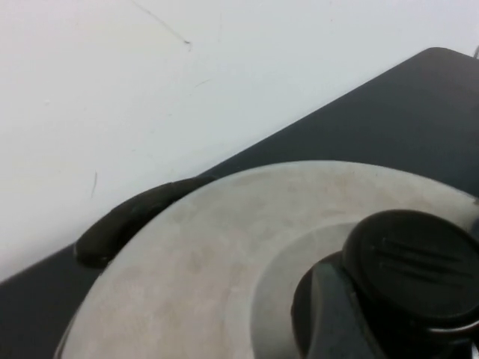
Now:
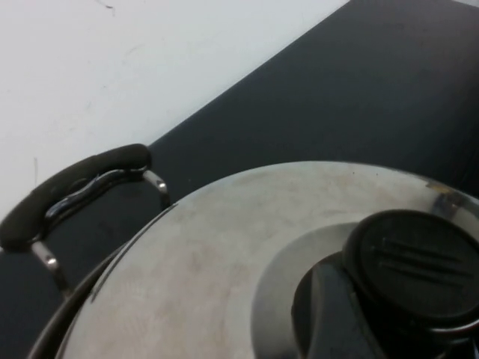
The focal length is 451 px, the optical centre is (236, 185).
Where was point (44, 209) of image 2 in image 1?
[123, 227]
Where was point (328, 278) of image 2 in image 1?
on the gripper
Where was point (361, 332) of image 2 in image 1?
on the gripper
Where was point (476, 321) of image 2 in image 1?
on the gripper
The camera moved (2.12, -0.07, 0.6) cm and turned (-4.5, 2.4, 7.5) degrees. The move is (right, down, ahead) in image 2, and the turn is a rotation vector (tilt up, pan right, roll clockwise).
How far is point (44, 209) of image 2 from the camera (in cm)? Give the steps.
Same point in image 1: (123, 227)
Lens distortion: small
With the camera's turn undone = (123, 227) rotated by (4.5, -2.4, -7.5) degrees = (108, 208)
Shift in x = 108 − 44 = 64 px
Pixels from centre = 108 − 236 = -128 px
Depth = (focal length × move right − pixels from centre × move ahead) ÷ shift = (451 × 2.12 − (-128) × 0.6) ÷ 64 = (956.12 − (-76.8)) ÷ 64 = 1032.92 ÷ 64 = 16.1 cm
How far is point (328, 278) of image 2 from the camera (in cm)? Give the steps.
Same point in image 1: it moves with the camera, so can't triangulate
Depth ≈ 10.1 cm
